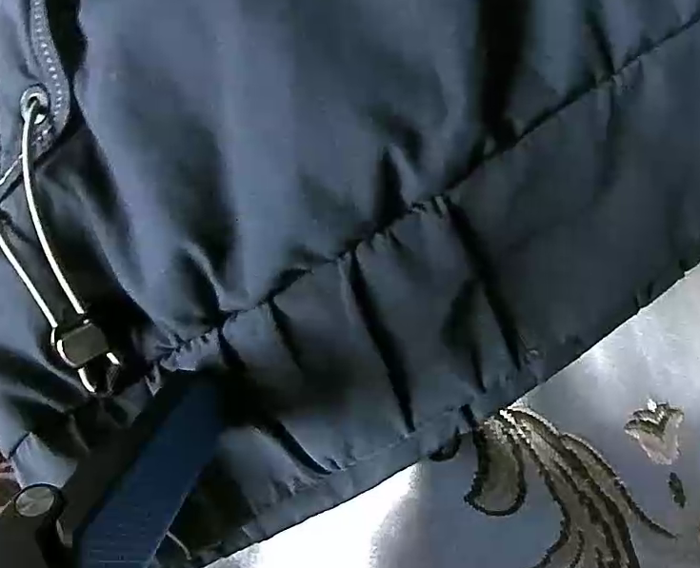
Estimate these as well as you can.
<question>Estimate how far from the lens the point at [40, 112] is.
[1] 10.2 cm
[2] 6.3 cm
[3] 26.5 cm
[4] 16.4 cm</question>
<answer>[4]</answer>
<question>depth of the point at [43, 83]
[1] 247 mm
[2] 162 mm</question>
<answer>[2]</answer>
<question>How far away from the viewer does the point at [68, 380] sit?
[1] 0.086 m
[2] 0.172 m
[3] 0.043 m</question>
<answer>[2]</answer>
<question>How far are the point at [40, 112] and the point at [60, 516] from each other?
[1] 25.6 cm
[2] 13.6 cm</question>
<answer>[2]</answer>
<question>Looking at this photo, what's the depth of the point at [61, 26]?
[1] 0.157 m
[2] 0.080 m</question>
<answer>[1]</answer>
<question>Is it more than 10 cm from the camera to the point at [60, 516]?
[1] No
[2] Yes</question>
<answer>[1]</answer>
